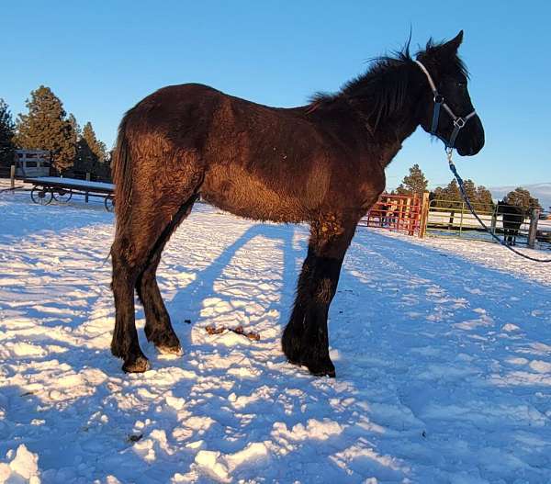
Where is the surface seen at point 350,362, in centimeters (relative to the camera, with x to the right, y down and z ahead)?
(63, 101, 323)

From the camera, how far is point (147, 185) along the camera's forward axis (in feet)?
9.09

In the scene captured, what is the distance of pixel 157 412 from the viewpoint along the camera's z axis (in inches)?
86.7

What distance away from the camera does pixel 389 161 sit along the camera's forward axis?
3424 mm

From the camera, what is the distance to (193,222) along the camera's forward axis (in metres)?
15.6

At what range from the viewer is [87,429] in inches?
78.9

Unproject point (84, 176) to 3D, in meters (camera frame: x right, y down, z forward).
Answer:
(-17.41, -5.93, 34.97)

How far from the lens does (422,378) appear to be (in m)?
2.95

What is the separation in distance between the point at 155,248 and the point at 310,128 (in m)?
1.59

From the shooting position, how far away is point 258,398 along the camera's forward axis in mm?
2447

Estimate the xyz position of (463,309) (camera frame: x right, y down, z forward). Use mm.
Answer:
(2499, 904, 5117)

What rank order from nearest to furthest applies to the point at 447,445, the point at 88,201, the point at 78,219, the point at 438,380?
the point at 447,445, the point at 438,380, the point at 78,219, the point at 88,201

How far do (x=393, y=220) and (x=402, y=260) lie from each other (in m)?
14.0

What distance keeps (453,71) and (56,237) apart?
8064mm

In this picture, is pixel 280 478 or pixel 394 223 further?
pixel 394 223

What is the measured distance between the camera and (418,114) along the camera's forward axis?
343 centimetres

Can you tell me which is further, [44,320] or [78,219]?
[78,219]

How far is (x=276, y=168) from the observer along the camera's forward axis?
2869 millimetres

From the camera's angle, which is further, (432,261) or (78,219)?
(78,219)

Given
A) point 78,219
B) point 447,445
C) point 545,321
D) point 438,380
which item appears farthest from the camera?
point 78,219

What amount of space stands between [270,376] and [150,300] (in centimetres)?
118

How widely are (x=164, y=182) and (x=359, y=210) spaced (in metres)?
1.52

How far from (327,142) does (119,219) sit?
1690 mm
